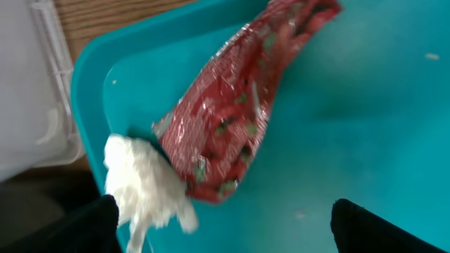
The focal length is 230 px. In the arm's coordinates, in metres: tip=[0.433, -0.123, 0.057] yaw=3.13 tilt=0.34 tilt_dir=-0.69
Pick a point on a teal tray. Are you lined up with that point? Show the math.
Teal tray: pixel (355, 147)
Spot straight below the gripper: (244, 164)
Offset right in the picture ≈ 0.063 m
Offset up in the picture ≈ 0.013 m
Picture right, in the arm's axes = (cos(yaw), sin(yaw)) = (cos(3.13), sin(3.13)) = (-1.000, 0.012)
Picture up, in the arm's axes = (-sin(yaw), cos(yaw)) = (-0.012, -1.000)
Move = offset right × picture right + offset up × picture up = 0.063 × (-1.000, 0.012) + 0.013 × (-0.012, -1.000) = (-0.063, -0.012) m
Goal = tip + move = (0.433, -0.123) + (-0.063, -0.012) = (0.370, -0.135) m
Distance to move = √((-0.063)² + (-0.012)²) = 0.064 m
Lined up (within 0.02 m)? 0.064 ≥ 0.02, so no
